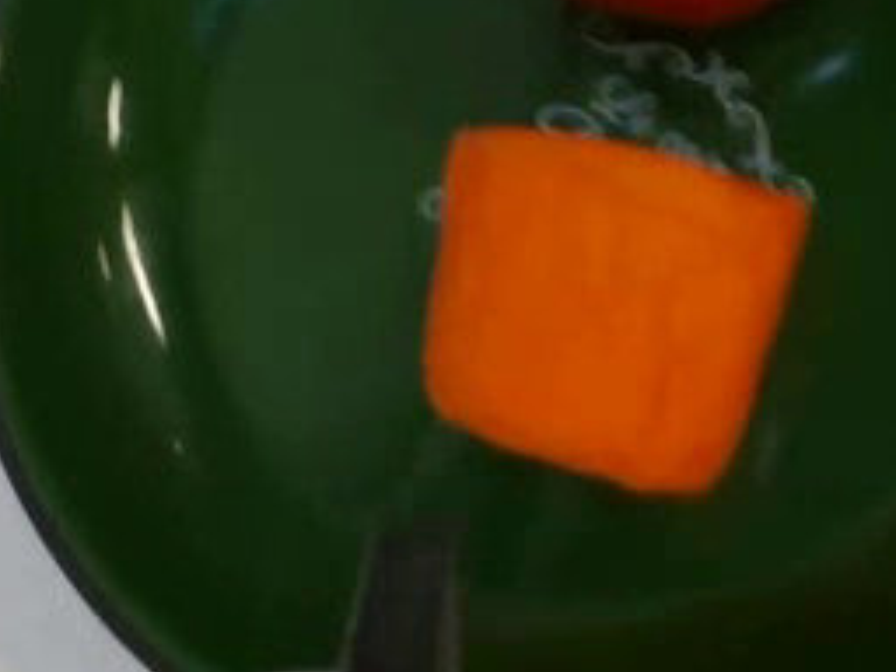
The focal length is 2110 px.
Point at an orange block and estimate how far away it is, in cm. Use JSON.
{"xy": [614, 274], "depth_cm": 32.1}
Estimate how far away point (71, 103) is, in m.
0.397
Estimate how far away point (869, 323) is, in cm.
36.9
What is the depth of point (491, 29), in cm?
39.6
